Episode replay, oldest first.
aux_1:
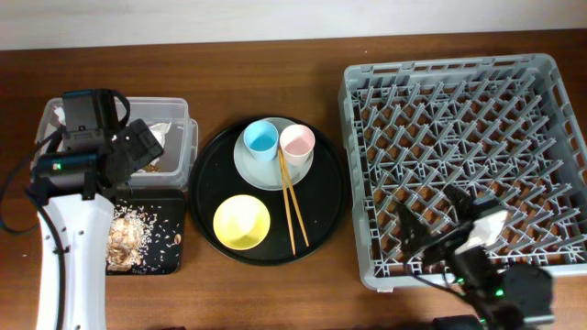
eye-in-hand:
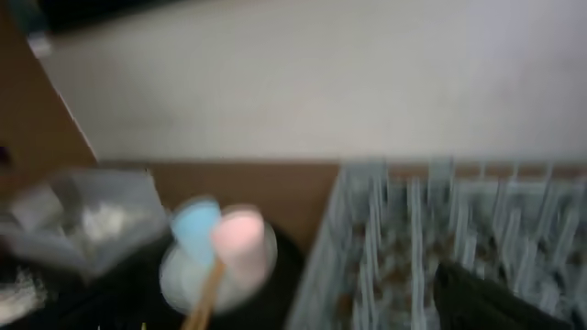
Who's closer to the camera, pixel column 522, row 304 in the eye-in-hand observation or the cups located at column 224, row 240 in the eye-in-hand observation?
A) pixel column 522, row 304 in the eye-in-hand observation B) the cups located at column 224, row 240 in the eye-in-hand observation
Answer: A)
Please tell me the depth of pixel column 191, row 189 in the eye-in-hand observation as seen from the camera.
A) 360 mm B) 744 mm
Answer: B)
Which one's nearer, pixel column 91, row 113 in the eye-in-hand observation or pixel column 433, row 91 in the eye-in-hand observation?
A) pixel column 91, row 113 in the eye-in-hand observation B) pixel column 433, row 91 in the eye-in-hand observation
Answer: B)
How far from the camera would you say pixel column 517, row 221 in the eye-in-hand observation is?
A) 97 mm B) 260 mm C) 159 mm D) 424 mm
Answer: D)
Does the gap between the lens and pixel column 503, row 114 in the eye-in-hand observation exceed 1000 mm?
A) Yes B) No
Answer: B)
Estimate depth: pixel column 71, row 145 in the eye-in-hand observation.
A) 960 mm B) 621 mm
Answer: A)
